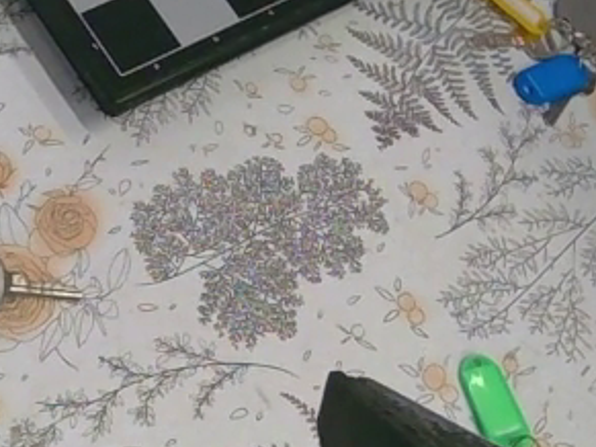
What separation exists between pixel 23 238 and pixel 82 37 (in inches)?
3.76

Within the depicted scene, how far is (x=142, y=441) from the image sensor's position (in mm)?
350

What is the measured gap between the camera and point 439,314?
1.446 feet

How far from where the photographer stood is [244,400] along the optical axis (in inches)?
14.88

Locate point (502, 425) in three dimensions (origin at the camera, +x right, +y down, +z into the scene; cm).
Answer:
(9.0, 9.2, 42.6)

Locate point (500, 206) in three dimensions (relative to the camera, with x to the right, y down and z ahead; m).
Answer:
(0.098, -0.008, 0.485)

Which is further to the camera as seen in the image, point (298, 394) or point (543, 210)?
point (543, 210)

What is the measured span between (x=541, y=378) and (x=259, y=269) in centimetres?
14.9

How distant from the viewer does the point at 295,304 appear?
1.340ft

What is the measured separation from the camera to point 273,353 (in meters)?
0.393

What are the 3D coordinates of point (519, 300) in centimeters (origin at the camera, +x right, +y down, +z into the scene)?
(10.4, 3.9, 46.5)

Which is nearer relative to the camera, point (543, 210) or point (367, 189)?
point (367, 189)

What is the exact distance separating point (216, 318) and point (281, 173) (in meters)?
0.084

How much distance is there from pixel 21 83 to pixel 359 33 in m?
0.187

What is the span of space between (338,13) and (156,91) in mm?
132

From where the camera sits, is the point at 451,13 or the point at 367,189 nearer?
the point at 367,189

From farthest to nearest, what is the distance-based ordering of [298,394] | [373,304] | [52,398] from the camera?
[373,304], [298,394], [52,398]

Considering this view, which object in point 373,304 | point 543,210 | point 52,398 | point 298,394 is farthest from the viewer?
point 543,210

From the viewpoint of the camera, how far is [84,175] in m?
0.386

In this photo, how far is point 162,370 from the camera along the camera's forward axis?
36.6cm

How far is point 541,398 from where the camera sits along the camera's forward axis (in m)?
0.448

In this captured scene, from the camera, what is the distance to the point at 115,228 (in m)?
0.382

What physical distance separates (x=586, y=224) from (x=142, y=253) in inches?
9.65
